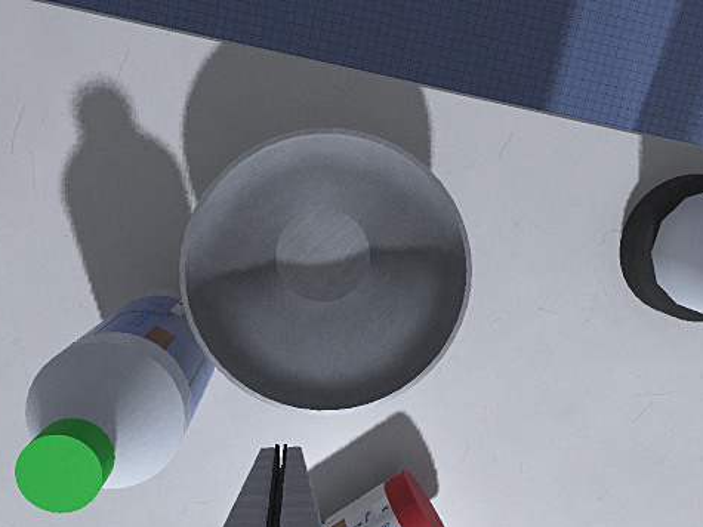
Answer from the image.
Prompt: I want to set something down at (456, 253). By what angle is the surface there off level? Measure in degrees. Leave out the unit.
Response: 85

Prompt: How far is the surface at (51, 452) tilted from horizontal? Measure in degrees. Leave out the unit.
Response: 0

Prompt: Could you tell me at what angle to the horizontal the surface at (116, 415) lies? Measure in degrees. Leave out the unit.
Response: 55

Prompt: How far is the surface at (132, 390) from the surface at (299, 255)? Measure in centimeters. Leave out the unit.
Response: 14

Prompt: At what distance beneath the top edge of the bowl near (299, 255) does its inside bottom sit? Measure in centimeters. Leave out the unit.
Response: 7

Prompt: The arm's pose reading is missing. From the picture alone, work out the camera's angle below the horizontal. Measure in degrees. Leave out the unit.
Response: 79

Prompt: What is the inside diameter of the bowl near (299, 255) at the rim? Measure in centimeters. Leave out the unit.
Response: 13

